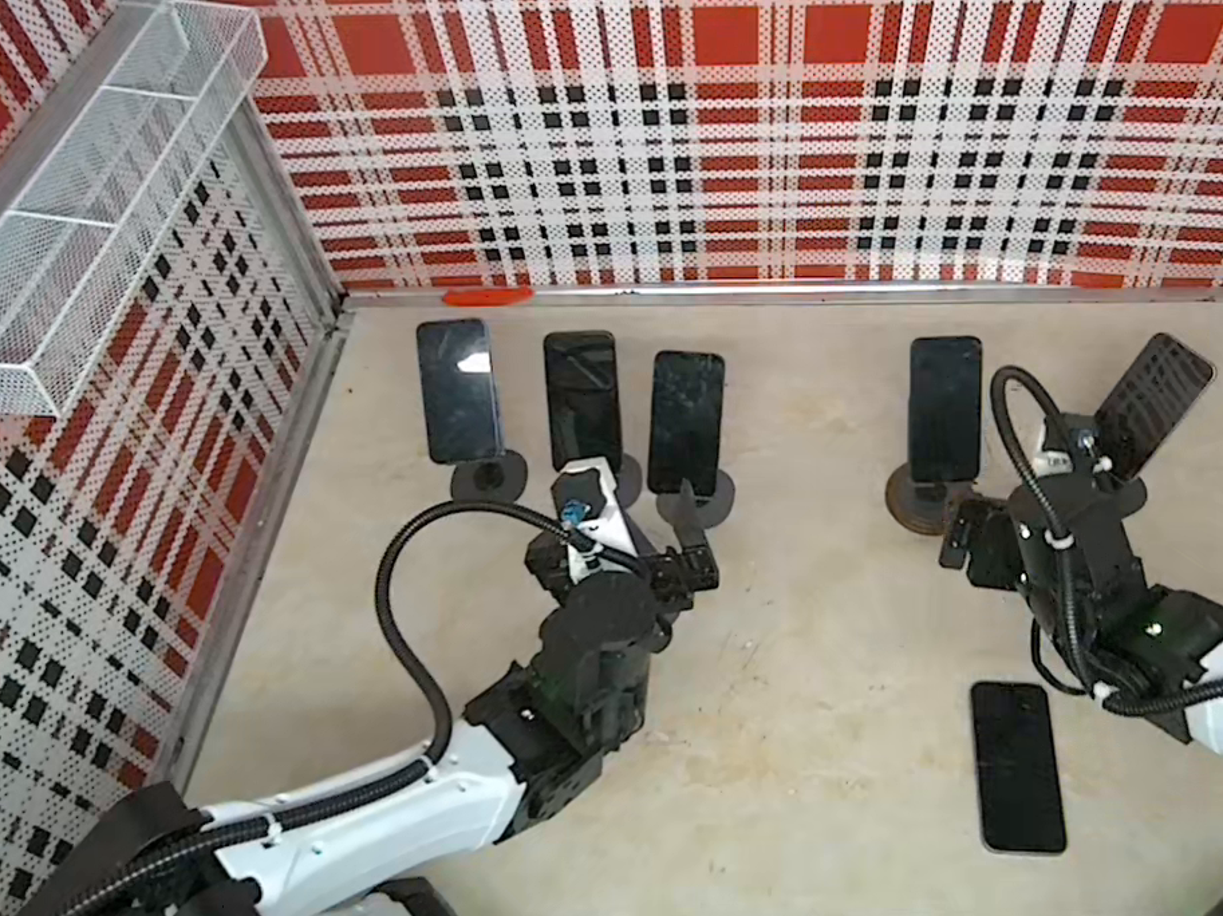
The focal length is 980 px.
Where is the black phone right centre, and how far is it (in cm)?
(930, 362), 93.8 cm
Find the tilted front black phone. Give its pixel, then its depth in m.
(1020, 793), 0.843 m
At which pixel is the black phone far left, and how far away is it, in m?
(446, 346), 0.994 m
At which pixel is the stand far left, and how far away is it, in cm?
(481, 485), 105.2 cm
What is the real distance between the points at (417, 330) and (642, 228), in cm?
34.1
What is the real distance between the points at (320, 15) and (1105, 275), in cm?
95.7
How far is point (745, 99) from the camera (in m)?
1.08
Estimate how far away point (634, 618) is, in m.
0.61
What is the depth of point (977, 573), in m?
0.76
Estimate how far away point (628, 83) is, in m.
1.06
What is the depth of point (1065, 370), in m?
1.27
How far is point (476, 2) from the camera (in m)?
0.97
